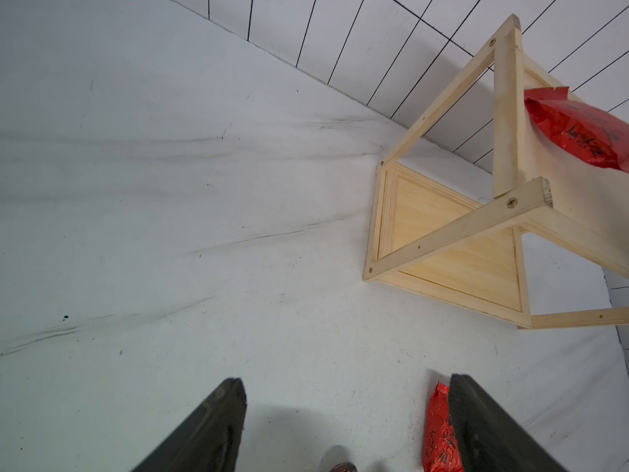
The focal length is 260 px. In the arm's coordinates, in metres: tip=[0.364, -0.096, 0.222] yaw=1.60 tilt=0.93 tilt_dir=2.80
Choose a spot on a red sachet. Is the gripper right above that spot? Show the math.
Red sachet: at (584, 130)
Spot straight below the gripper: (251, 363)
Gap right in the image ≈ 0.189 m
Gap up in the image ≈ 0.156 m
Image right, in the arm's axes = (cos(yaw), sin(yaw)) = (cos(1.60), sin(1.60)) = (-0.029, 1.000)
Image up, in the arm's axes = (-sin(yaw), cos(yaw)) = (-1.000, -0.029)
Move = gap right × image right + gap up × image up = 0.189 × (-0.029, 1.000) + 0.156 × (-1.000, -0.029) = (-0.161, 0.184) m
Goal = tip + move = (0.364, -0.096) + (-0.161, 0.184) = (0.203, 0.088) m
Length of the move = √((-0.161)² + 0.184²) = 0.244 m
Lined up (within 0.02 m)? 0.244 ≥ 0.02, so no
